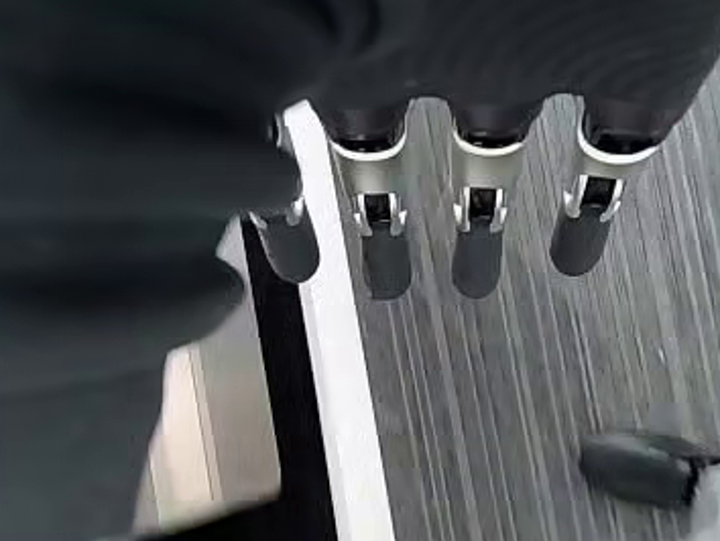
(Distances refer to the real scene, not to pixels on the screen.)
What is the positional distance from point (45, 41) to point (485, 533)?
0.684 meters

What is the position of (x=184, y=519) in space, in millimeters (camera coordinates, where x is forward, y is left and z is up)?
(435, 120, -171)

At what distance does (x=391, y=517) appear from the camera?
0.690 metres

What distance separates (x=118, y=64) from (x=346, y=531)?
0.631 metres

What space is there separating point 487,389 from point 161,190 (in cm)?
63.6

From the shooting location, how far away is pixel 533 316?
2.112 feet

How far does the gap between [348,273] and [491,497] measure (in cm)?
29.5

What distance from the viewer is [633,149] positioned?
0.356 ft

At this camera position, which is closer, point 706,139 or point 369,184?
point 369,184

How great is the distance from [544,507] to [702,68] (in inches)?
24.40

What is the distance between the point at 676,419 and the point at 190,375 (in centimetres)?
44.1

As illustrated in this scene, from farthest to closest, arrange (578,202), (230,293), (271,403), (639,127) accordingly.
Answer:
(271,403), (578,202), (639,127), (230,293)

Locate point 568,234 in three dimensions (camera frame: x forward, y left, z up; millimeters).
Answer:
(169, -56, 9)

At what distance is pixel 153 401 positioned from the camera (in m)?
0.067

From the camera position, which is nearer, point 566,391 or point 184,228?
point 184,228

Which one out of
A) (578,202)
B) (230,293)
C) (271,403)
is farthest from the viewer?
(271,403)

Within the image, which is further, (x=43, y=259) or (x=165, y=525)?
(x=165, y=525)

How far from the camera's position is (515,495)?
2.076 ft

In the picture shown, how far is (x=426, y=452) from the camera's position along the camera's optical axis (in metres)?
0.680

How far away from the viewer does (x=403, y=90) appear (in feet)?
0.243

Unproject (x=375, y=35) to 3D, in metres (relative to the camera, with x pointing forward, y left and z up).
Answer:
(0.059, -0.002, 0.020)

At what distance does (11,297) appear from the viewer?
0.156ft

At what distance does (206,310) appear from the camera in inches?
2.61
